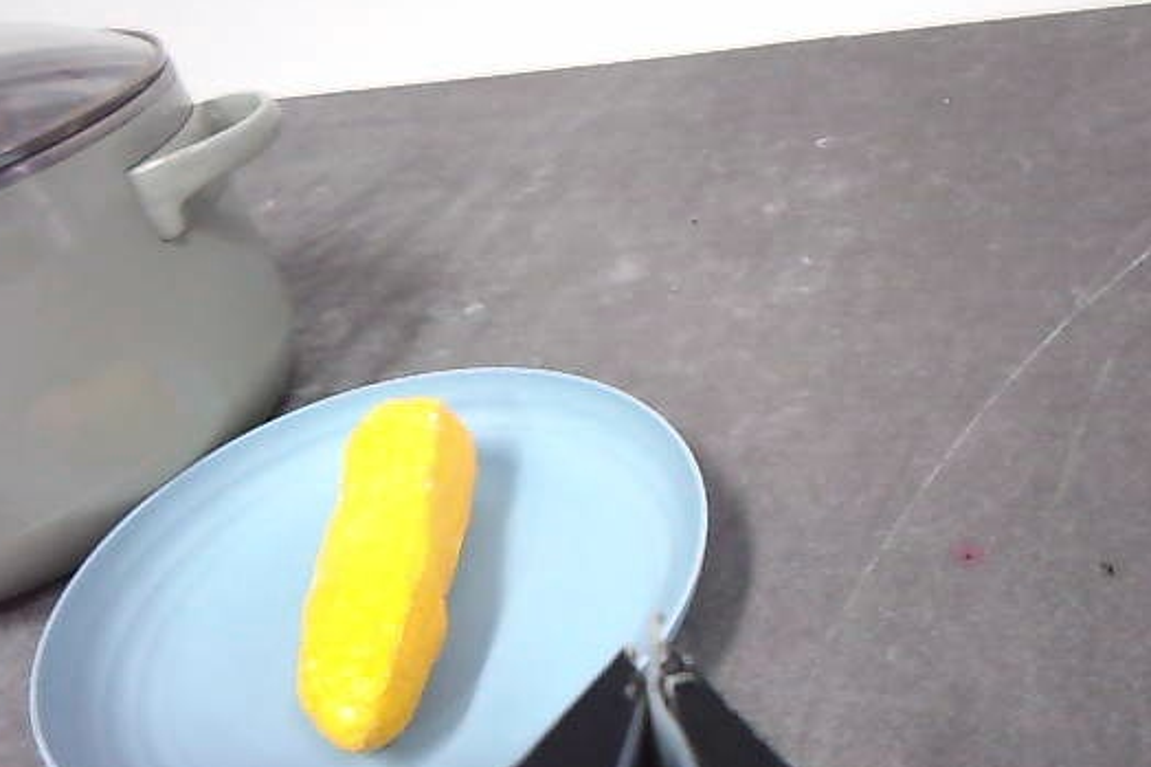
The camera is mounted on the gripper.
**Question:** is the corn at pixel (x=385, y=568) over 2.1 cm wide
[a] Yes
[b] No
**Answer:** [a] Yes

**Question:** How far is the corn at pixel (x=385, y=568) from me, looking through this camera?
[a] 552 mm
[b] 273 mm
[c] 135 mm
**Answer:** [b] 273 mm

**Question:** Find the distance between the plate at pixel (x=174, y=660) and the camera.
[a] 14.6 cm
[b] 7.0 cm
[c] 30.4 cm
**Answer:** [c] 30.4 cm

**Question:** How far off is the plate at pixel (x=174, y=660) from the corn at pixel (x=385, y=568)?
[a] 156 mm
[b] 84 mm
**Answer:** [b] 84 mm

